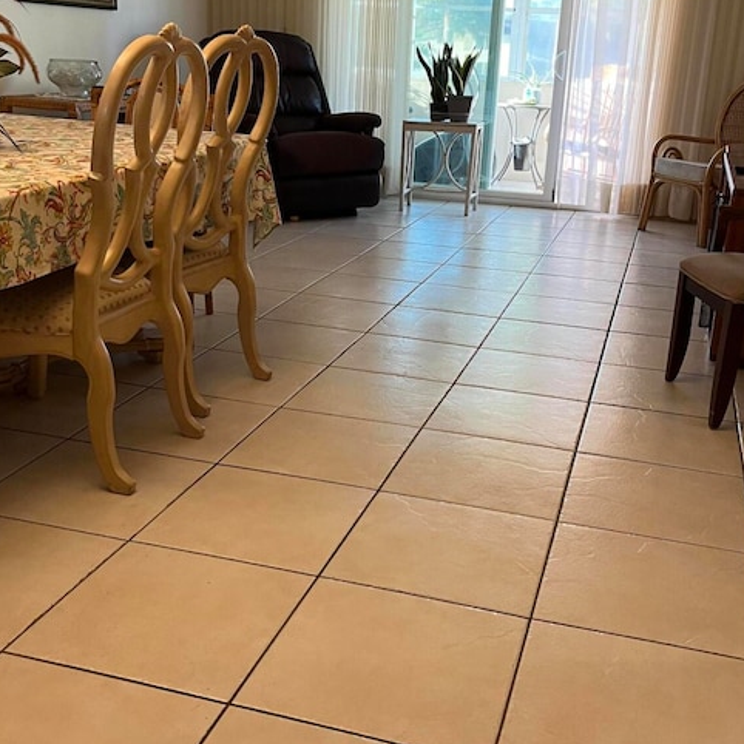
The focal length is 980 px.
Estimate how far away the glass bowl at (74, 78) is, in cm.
502.0
